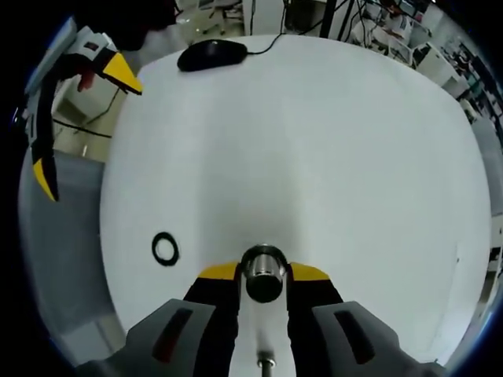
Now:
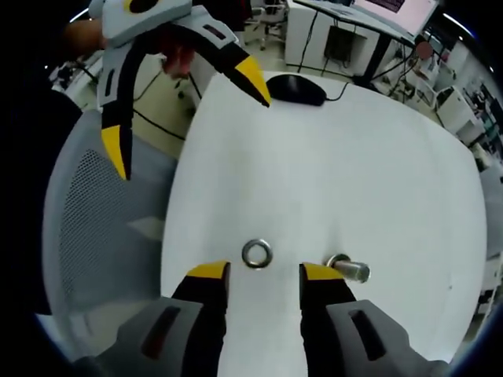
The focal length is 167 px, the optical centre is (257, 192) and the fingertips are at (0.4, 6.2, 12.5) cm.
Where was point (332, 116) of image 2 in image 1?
[256, 71]
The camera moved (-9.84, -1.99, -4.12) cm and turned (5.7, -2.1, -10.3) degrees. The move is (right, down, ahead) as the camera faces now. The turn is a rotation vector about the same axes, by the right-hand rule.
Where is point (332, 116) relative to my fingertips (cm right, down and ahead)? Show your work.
Match in image 1: (256, 71)
Lens distortion: too large to triangulate
Estimated depth ≈ 24.6 cm
Right of the camera ≈ 12.9 cm
Down from the camera ≈ -13.1 cm
Offset = (right, down, depth) - fingertips = (12.9, -13.1, 24.6) - (0.4, 6.2, 12.5) = (12.5, -19.3, 12.1) cm
Between the fingers? no
